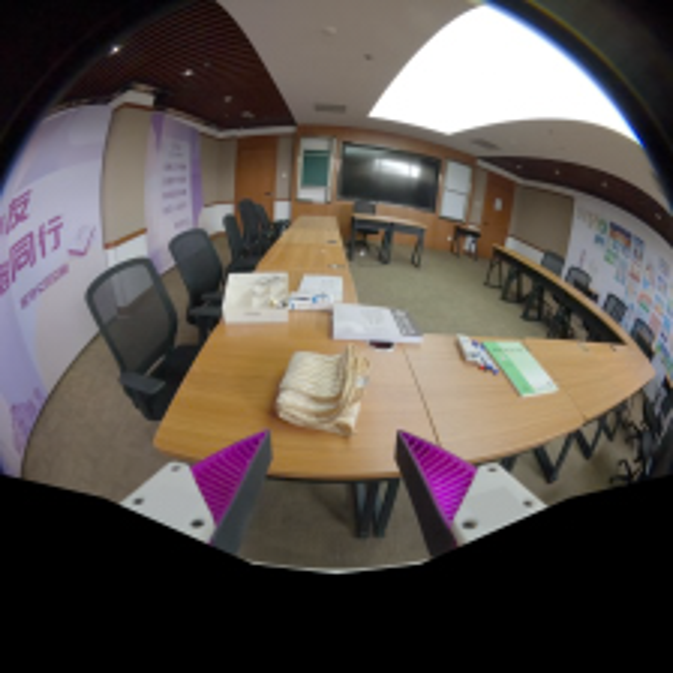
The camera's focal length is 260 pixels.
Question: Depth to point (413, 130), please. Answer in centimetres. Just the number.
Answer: 382.1

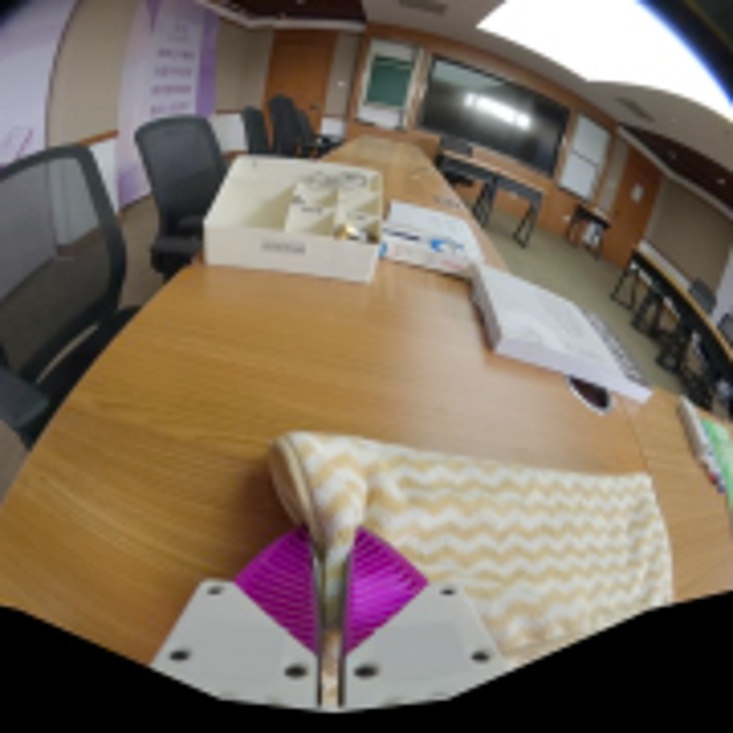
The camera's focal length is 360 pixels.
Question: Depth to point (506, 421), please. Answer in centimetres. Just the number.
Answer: 30.6

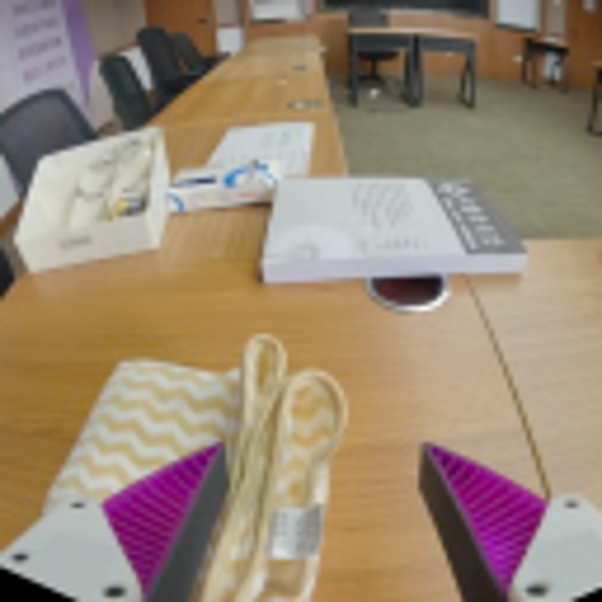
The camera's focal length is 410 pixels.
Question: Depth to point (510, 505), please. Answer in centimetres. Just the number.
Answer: 9.5

